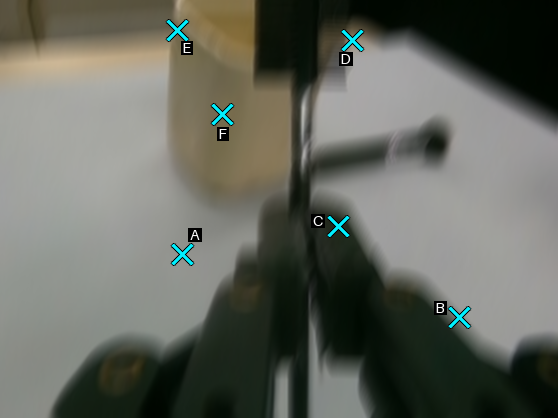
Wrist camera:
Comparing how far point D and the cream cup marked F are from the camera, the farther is point D.
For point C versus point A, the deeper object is point A.
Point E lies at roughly 22.3 centimetres from the camera.
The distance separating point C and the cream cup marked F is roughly 15.0 centimetres.
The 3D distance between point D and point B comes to 50.5 centimetres.
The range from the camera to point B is 25.2 centimetres.
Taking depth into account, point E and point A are 13.6 centimetres apart.
